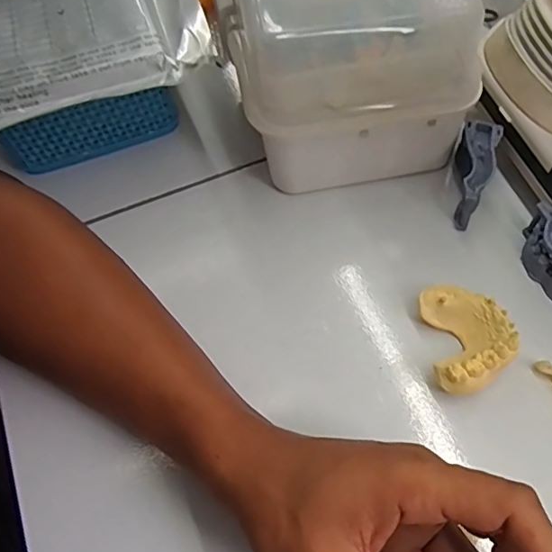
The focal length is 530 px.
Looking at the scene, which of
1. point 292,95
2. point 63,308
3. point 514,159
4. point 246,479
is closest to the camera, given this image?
point 246,479

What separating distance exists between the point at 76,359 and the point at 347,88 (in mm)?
224

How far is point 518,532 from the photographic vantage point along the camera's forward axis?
0.20 metres

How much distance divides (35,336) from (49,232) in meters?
0.06

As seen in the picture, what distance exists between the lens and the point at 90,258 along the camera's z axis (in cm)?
31.7

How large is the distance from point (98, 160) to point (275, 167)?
14.5cm

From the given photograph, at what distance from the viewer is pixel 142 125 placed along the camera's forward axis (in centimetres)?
42.9

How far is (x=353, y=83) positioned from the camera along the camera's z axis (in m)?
0.33

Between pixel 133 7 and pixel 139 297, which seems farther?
pixel 133 7

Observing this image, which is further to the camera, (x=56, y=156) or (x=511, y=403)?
(x=56, y=156)

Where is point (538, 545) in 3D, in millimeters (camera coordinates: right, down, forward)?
(102, 105, 195)

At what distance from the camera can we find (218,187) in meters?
0.42

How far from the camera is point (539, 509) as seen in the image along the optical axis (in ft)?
0.66

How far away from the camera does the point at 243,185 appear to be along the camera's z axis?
421 mm

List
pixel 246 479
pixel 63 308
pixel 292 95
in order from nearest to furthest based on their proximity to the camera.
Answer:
pixel 246 479
pixel 63 308
pixel 292 95

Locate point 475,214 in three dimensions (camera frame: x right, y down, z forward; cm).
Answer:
(14.8, -4.5, 38.3)

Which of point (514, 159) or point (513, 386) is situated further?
point (514, 159)

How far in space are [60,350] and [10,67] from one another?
0.623 ft

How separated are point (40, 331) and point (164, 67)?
18.7 cm

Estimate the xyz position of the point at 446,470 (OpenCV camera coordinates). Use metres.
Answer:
(0.073, 0.084, 0.220)

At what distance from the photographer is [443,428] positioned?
0.31 meters

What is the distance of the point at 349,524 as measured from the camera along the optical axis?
22.2 cm

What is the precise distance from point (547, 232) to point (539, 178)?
43 mm
